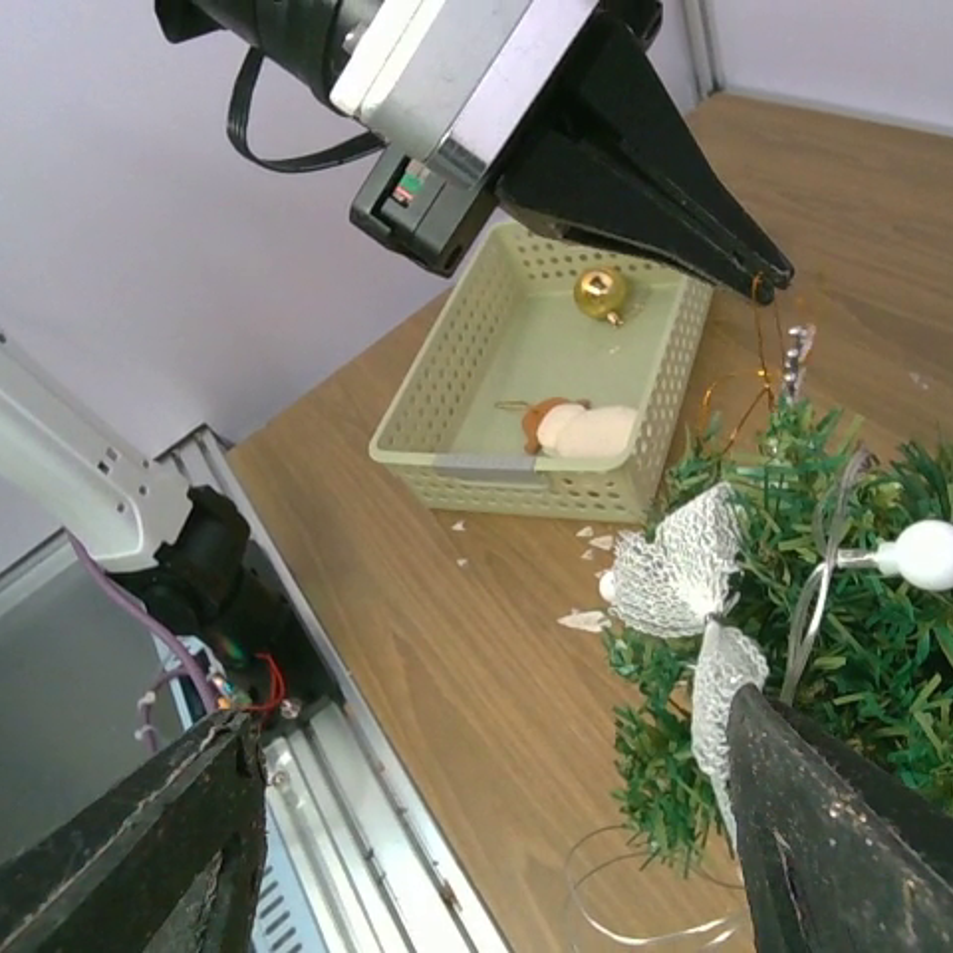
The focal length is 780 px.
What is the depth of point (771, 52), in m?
0.85
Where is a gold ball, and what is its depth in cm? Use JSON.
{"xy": [600, 292], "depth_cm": 68.4}
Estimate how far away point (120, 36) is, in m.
0.62
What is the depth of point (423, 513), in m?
0.64
